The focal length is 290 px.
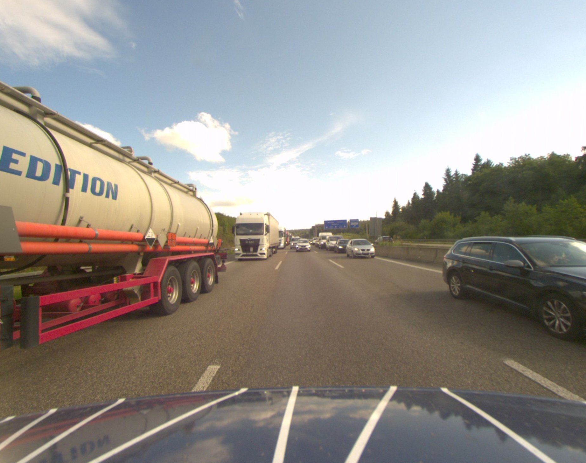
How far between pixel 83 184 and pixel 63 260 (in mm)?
1172

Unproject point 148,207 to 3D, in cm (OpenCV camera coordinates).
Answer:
(-286, -45, 577)

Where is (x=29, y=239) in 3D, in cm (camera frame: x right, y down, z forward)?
(-305, 10, 339)

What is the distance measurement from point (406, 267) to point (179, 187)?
11822mm

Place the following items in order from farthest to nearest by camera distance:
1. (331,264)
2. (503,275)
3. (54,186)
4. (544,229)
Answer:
(544,229)
(331,264)
(503,275)
(54,186)

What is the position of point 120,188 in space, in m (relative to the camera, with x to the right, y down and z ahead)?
(-2.98, -0.73, 5.06)

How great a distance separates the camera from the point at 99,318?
190 inches

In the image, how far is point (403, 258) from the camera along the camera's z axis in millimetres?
19849

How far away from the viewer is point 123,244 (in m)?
4.73

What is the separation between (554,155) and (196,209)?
92.0 m

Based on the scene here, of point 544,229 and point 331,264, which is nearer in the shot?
point 331,264

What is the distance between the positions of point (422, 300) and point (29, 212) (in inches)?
304

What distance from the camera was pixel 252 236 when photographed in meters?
22.3

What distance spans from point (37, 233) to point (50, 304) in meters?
2.24

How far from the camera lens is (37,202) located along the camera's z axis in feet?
11.2

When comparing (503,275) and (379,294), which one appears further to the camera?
(379,294)

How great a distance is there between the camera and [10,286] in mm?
3578

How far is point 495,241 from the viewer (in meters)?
37.0

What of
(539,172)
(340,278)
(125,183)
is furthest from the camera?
(539,172)

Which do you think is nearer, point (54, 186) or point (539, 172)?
point (54, 186)

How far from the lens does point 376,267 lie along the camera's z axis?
51.0 ft

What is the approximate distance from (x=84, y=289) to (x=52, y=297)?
2.77ft

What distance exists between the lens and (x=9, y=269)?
2.99 m
